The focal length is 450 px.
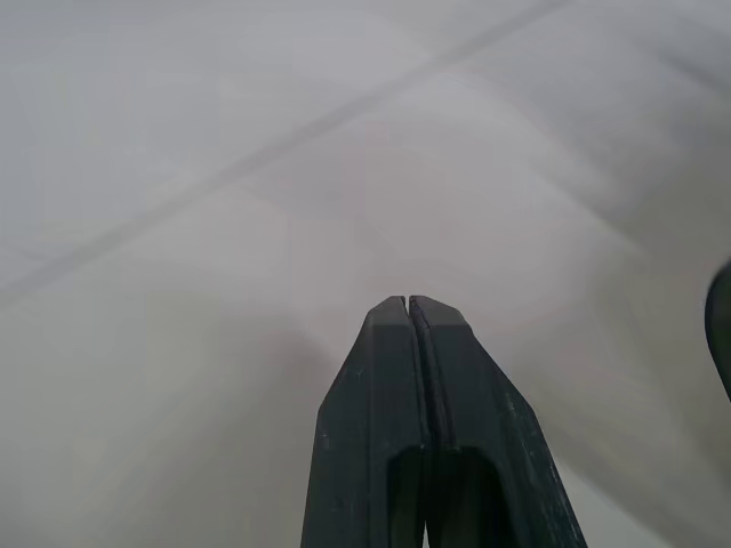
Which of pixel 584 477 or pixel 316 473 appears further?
pixel 584 477

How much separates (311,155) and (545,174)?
97 mm

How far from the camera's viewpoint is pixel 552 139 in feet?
0.658

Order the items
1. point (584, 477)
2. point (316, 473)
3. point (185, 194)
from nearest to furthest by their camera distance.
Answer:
point (316, 473)
point (584, 477)
point (185, 194)

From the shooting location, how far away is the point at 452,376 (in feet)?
0.219

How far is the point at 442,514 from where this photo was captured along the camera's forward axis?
64 millimetres

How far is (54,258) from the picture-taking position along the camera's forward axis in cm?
14.6

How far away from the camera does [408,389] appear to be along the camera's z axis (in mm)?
65

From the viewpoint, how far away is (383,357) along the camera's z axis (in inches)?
2.76

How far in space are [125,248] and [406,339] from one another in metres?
0.118

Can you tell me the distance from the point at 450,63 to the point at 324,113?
0.078 metres

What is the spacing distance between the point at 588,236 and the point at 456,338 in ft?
0.399

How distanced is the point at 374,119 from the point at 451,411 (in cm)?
16.3

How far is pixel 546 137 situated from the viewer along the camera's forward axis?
0.660 feet

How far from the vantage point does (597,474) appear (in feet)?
0.402

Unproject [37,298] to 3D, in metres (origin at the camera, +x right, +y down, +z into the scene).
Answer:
(-0.102, 0.007, 0.137)

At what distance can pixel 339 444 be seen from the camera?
0.059 metres

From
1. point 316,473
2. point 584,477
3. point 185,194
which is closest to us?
point 316,473

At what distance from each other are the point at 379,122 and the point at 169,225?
0.324ft

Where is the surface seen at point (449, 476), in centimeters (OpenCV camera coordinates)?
(1.1, 2.7, 6.0)

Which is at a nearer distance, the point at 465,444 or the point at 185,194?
the point at 465,444

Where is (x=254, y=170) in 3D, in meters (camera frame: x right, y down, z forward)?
(-0.044, -0.041, 0.175)
